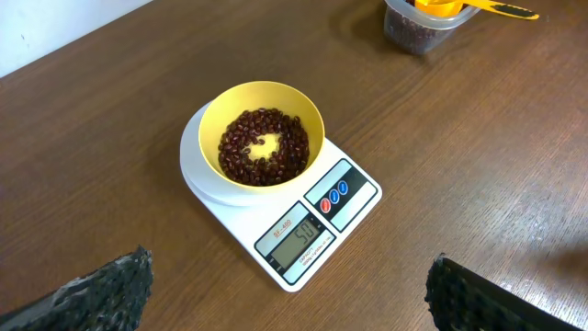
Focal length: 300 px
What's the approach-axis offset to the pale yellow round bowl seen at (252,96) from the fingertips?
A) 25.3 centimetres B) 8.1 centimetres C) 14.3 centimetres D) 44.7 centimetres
A)
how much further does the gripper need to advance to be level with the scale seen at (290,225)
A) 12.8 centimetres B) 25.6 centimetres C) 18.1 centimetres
C)
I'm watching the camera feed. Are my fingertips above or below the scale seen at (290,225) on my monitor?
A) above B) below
B)
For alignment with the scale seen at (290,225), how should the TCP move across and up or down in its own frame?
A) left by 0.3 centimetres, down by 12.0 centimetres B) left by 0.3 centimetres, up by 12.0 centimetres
A)
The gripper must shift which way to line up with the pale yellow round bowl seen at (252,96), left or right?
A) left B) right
A)
